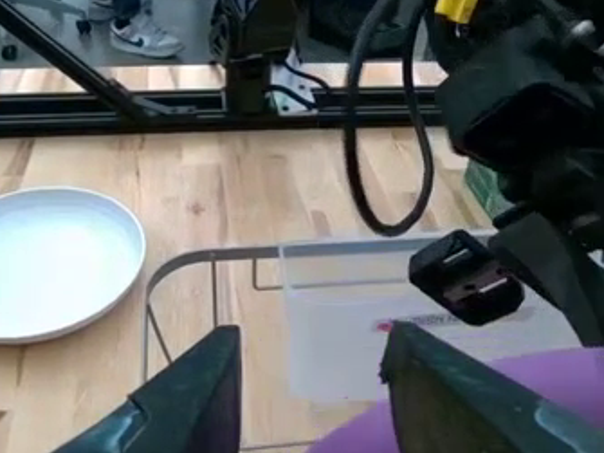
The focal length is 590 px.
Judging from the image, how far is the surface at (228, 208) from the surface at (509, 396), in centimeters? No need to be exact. Around 55 centimetres.
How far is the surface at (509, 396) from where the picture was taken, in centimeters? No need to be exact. Approximately 8 centimetres.
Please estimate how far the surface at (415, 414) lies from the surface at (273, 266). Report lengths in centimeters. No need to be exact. roughly 46 centimetres
